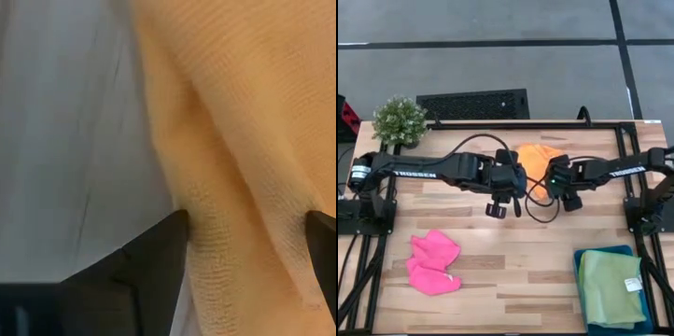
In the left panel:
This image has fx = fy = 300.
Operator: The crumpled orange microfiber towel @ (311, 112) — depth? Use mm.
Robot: The depth is 112 millimetres.
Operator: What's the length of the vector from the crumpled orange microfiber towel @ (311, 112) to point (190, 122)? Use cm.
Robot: Roughly 5 centimetres.
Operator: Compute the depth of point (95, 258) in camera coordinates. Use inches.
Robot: I'd estimate 4 inches.
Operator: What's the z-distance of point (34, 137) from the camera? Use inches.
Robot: The depth is 4 inches.
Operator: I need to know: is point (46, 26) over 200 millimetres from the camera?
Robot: nope
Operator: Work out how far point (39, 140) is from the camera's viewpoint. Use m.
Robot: That's 0.10 metres.
